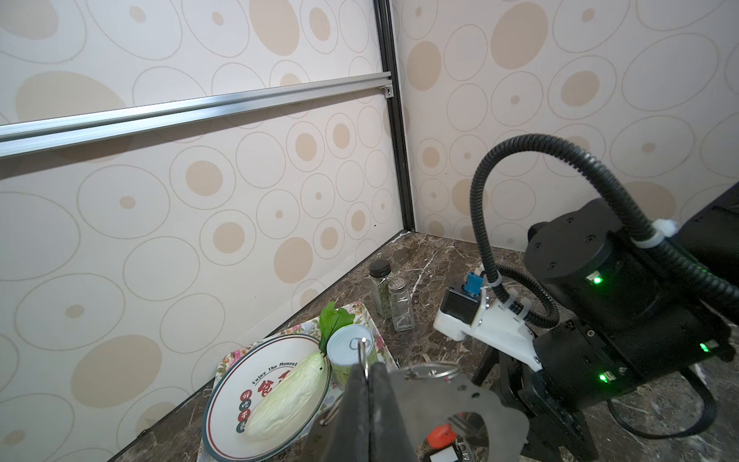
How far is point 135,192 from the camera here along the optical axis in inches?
15.60

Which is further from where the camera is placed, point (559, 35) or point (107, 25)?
point (559, 35)

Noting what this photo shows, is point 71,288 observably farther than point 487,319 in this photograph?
Yes

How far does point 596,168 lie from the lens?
0.130 m

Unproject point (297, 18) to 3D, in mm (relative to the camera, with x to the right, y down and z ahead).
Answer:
(-143, -415, 537)

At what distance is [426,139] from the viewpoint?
0.760m

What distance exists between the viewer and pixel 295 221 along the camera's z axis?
607 mm

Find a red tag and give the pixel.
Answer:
(439, 432)

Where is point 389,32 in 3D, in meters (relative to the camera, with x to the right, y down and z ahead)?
(0.062, -0.500, 0.693)

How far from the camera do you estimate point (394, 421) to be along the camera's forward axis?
0.219 feet

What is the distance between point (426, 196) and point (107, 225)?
0.745 metres

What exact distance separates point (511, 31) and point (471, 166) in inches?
11.03

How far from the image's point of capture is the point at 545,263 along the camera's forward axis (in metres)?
0.182

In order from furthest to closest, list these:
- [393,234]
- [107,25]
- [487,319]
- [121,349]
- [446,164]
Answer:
[393,234] > [446,164] > [121,349] > [107,25] > [487,319]

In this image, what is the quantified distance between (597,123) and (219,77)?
2.336 ft

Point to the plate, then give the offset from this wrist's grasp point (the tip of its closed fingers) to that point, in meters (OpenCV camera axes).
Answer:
(262, 377), offset (-0.179, 0.186, 0.353)

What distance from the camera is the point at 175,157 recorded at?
0.426m

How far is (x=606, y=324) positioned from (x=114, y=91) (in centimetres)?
59.7

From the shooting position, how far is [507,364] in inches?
8.92
